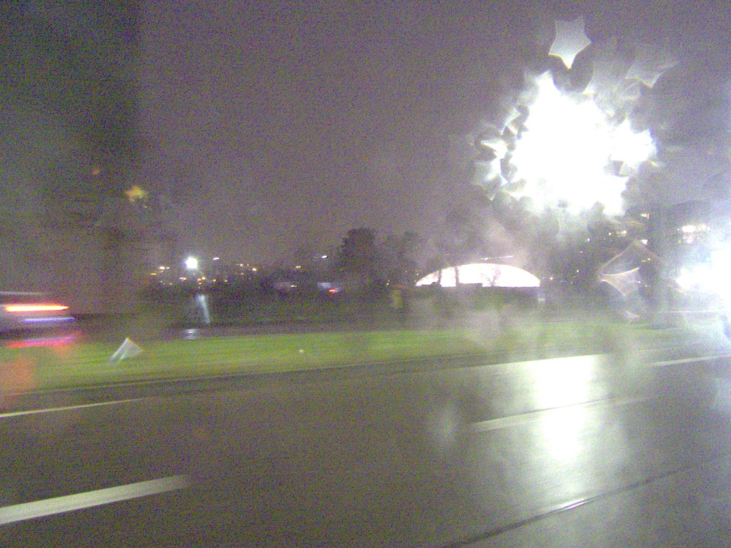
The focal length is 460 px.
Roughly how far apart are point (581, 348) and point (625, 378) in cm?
284

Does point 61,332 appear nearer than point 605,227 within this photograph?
Yes

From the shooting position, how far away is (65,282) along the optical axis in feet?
81.1

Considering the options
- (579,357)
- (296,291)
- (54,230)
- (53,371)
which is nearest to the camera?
(53,371)

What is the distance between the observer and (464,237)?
2959 cm

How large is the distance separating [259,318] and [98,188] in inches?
480

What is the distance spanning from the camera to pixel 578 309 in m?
30.8

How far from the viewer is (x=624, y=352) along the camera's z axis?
9824 mm

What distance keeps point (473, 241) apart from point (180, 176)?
17.5 meters

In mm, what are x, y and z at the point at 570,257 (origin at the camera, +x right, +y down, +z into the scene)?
(15660, -1176, 34289)

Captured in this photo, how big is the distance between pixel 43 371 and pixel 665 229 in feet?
50.1

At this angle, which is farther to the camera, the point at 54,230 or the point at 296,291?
the point at 296,291

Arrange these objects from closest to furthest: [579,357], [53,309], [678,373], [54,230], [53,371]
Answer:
[53,371] → [678,373] → [579,357] → [53,309] → [54,230]

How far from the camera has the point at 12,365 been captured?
730cm

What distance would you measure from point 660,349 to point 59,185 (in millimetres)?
27258

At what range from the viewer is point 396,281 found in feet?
107

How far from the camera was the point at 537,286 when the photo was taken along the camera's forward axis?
3082 cm

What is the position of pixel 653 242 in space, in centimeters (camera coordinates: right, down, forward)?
(891, -95, 1380)

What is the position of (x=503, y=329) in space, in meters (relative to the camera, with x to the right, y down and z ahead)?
(3.79, 1.46, 12.42)

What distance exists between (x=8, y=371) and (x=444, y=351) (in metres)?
6.71

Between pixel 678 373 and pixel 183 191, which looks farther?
pixel 183 191

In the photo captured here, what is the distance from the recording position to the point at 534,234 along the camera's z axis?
95.0 ft

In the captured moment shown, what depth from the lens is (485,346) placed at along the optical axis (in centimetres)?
894
